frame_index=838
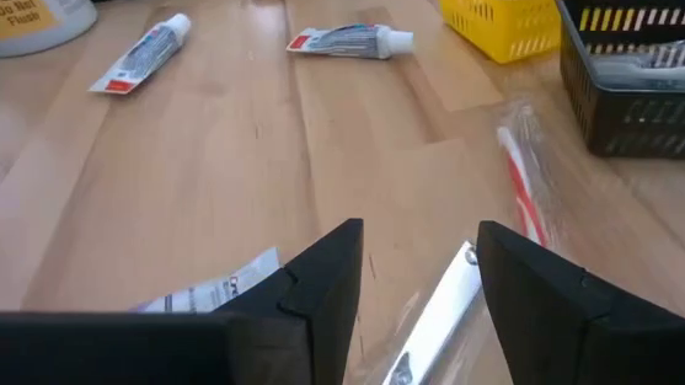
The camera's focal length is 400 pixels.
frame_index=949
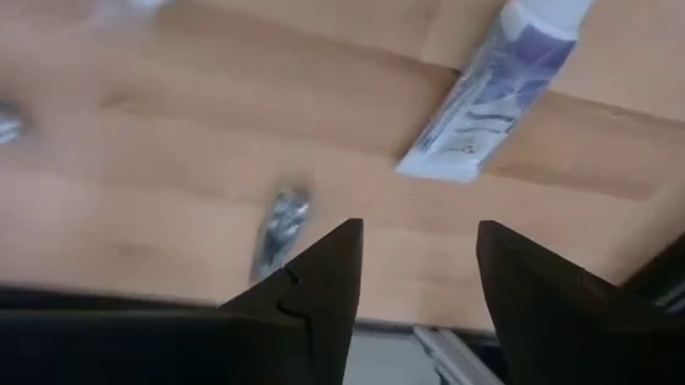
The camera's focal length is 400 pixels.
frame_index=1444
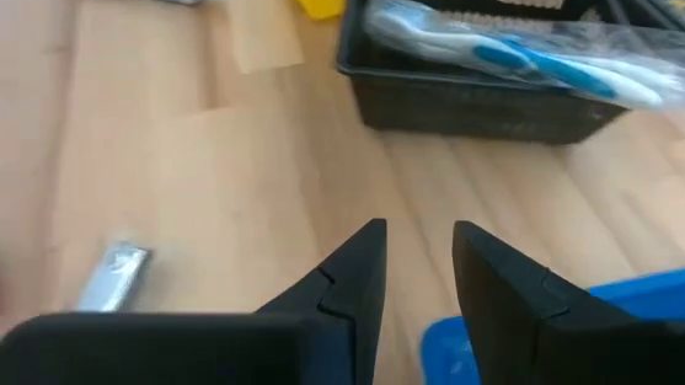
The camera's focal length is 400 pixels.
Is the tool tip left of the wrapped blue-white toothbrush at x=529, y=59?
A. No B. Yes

B

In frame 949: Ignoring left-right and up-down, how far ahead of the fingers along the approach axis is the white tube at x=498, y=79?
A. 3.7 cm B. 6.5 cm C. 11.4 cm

A

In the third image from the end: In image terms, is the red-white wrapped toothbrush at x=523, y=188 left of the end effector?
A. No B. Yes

A

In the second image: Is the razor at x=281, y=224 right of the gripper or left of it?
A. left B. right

A

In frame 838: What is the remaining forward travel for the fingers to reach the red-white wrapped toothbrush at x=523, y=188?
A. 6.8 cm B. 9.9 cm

B

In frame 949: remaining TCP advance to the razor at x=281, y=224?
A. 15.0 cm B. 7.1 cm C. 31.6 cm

B

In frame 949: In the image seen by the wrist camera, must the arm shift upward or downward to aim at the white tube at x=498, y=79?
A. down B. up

B

